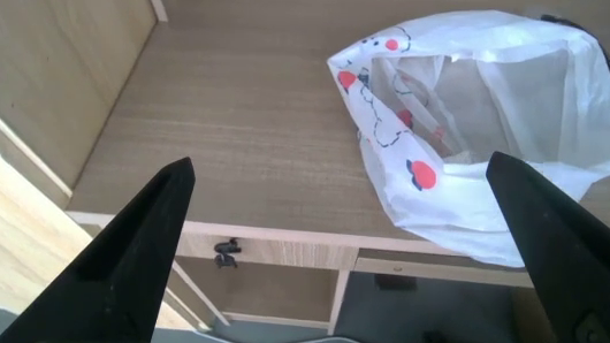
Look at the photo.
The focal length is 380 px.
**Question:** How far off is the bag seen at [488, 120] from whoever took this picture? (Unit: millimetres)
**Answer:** 455 mm

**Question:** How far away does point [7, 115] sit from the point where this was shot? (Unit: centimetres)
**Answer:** 31.6 cm

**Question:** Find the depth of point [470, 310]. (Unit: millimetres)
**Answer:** 986 mm

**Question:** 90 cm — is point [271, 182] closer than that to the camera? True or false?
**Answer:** true

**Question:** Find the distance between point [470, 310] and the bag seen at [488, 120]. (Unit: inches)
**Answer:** 28.3 in

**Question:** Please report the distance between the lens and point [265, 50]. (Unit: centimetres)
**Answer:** 52.7 cm

